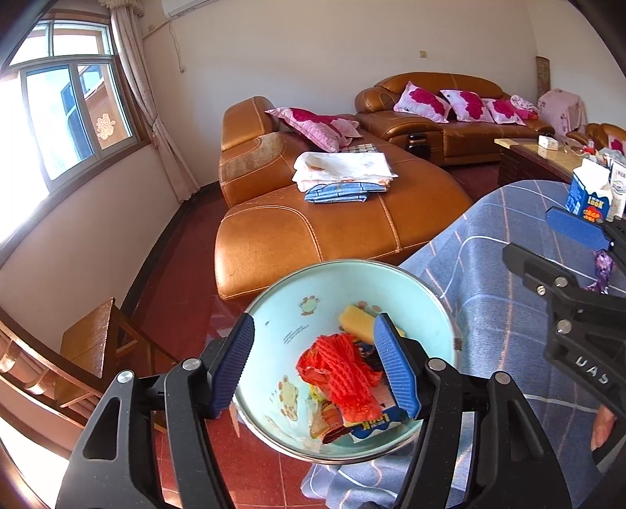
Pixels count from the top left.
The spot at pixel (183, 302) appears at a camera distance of 124 centimeters.
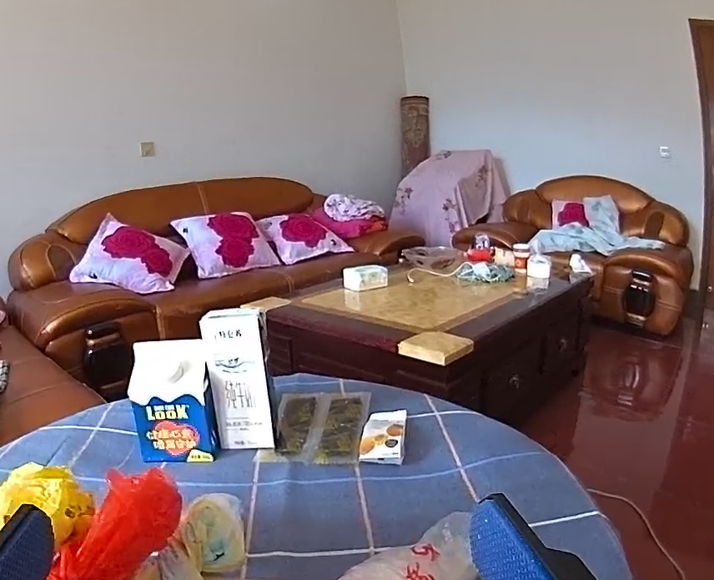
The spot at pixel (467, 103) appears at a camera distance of 423 centimeters.
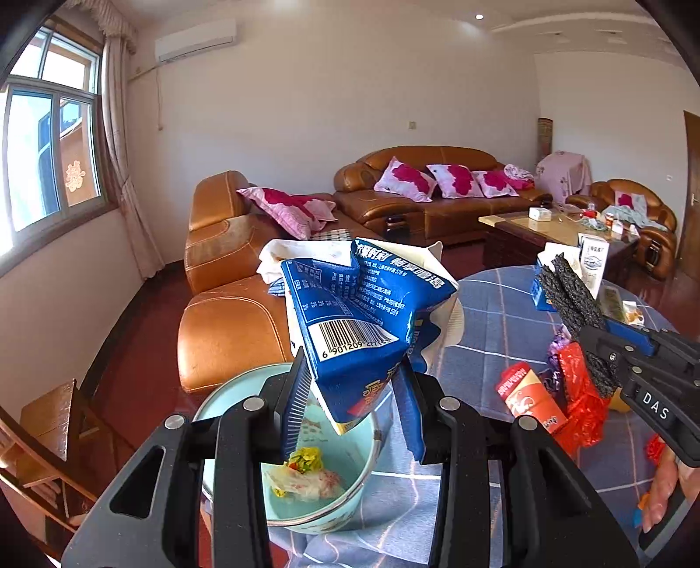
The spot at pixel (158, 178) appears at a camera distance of 188 centimeters.
